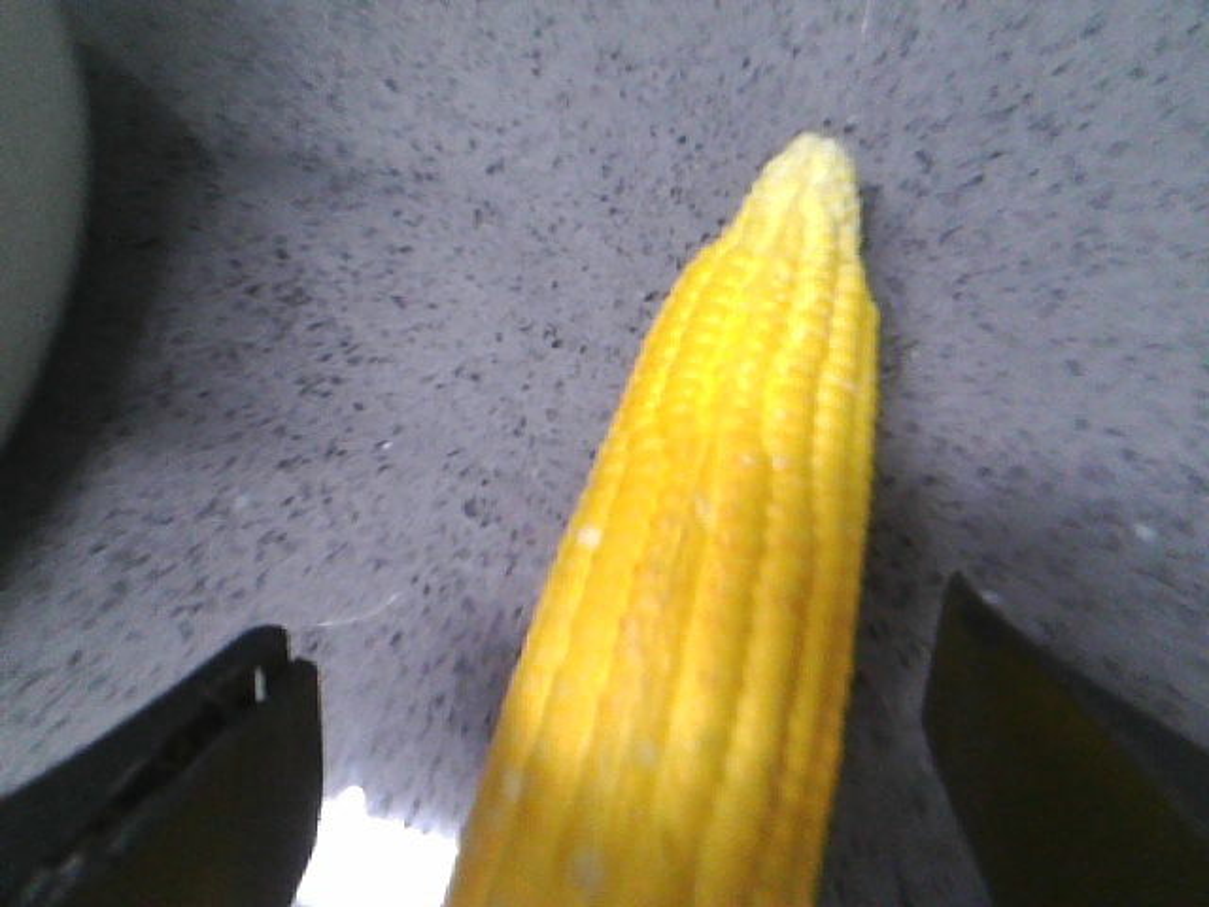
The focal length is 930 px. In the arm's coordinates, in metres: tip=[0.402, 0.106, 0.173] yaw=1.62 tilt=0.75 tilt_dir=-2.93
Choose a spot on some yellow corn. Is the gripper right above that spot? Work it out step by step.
Yellow corn: at (665, 756)
Going straight down, the gripper lands at: (636, 697)
Offset right in the image ~ 0.004 m
Offset up in the image ~ -0.008 m
Image right, in the arm's axes = (cos(yaw), sin(yaw)) = (cos(1.62), sin(1.62)) = (-0.049, 0.999)
Image up, in the arm's axes = (-sin(yaw), cos(yaw)) = (-0.999, -0.049)
Move = offset right * image right + offset up * image up = 0.004 * (-0.049, 0.999) + (-0.008) * (-0.999, -0.049) = (0.008, 0.004) m
Target = tip + move = (0.402, 0.106) + (0.008, 0.004) = (0.410, 0.110) m
Length of the move = sqrt(0.008**2 + 0.004**2) = 0.009 m
Lined up (within 0.02 m)? 0.009 < 0.02, so yes
